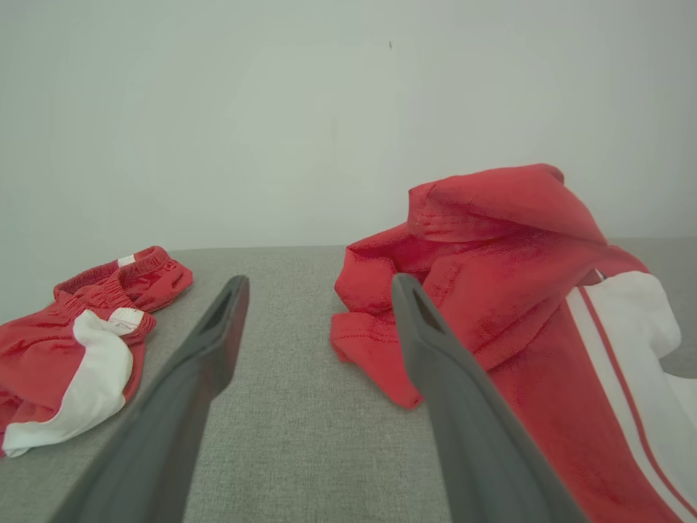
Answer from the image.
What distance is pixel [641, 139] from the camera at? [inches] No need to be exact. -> 24
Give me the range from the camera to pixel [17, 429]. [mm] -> 188
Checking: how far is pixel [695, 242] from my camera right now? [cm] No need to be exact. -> 47
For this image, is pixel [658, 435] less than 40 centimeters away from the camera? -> yes
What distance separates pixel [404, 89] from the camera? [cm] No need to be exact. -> 55
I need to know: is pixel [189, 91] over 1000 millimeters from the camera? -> no
